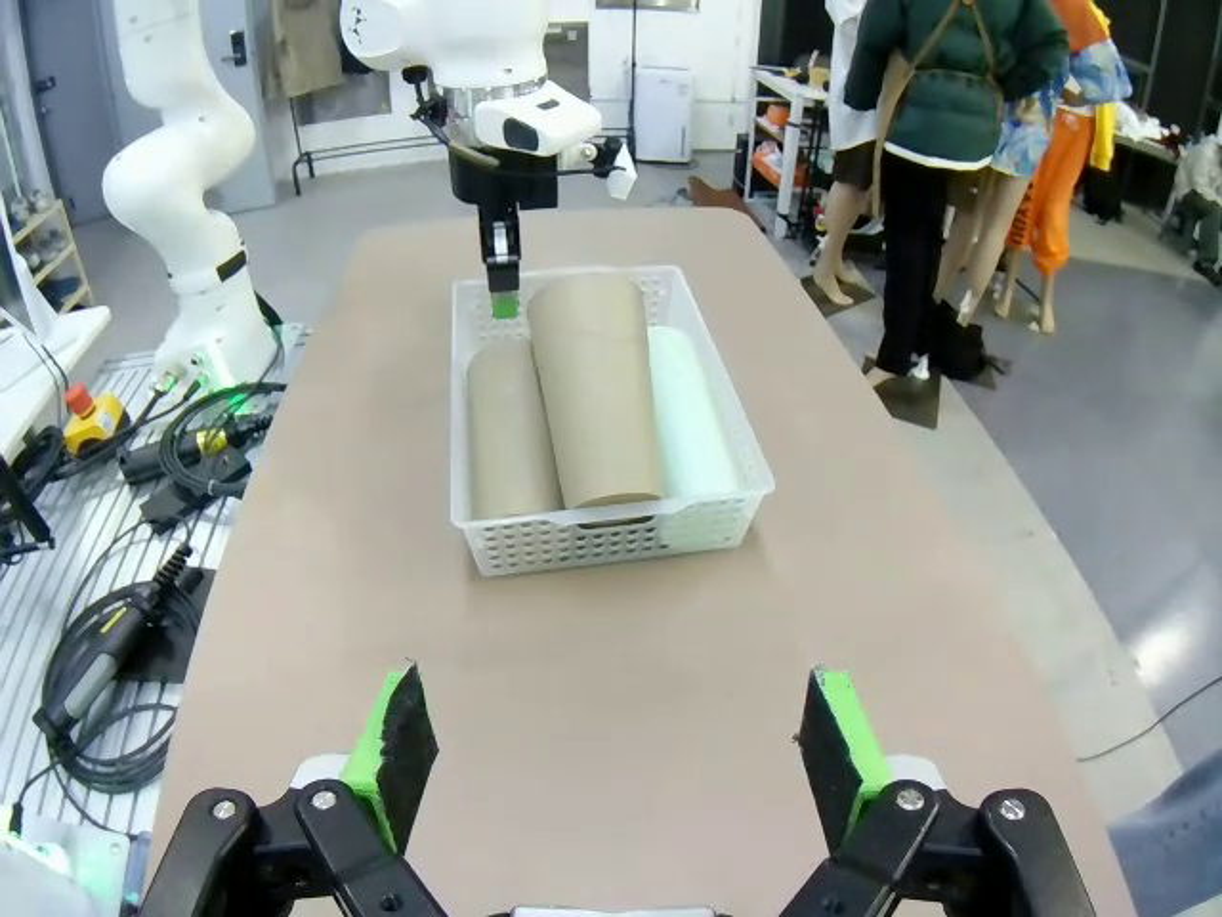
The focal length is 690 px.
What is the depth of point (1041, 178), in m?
2.148
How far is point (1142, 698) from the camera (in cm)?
126.2
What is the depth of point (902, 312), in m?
2.000
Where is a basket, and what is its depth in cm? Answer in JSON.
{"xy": [562, 539], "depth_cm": 45.9}
